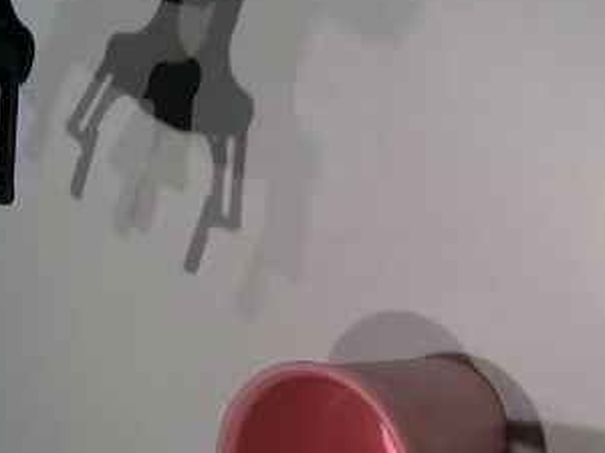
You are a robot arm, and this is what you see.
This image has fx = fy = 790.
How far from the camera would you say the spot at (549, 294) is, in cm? I'd estimate 26.0 centimetres.
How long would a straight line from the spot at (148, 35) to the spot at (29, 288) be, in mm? 147 millimetres
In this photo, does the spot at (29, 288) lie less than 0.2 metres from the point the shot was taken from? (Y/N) N.
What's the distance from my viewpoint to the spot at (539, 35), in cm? The camera is 26.8 centimetres from the spot at (539, 35).
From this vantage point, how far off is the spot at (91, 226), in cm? The depth is 40.3 centimetres.
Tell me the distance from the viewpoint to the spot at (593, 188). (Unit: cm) That's 25.3 centimetres.
